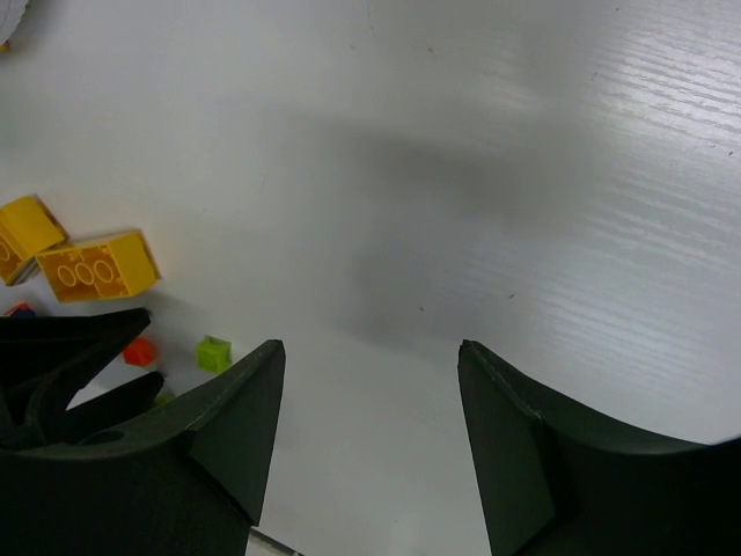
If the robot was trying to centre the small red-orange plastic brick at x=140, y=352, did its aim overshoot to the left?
no
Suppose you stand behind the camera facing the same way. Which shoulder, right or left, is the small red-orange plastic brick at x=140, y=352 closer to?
left
